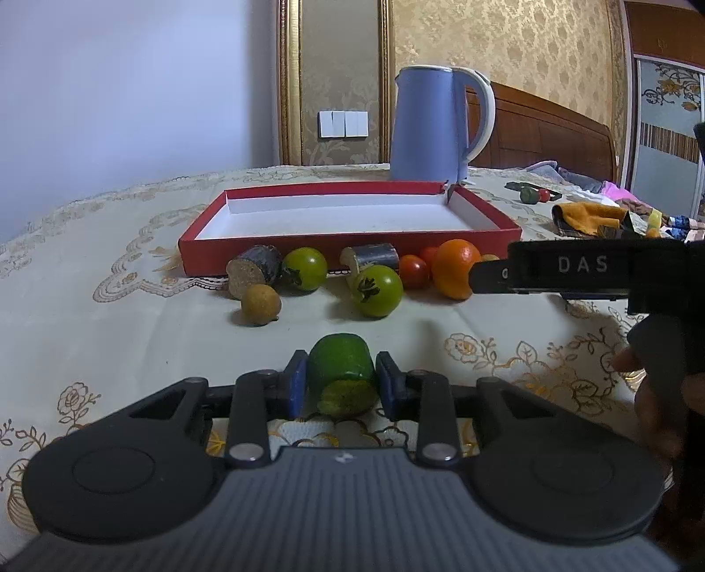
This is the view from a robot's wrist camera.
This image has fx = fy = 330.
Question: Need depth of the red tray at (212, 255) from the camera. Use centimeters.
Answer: around 25.6 cm

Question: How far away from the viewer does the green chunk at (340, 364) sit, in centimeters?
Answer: around 12.8 cm

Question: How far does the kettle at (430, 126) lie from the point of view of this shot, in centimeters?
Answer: around 50.2 cm

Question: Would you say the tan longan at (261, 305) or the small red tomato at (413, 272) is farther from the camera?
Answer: the small red tomato

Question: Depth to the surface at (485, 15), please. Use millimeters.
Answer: around 1016 mm

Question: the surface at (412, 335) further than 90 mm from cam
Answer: yes

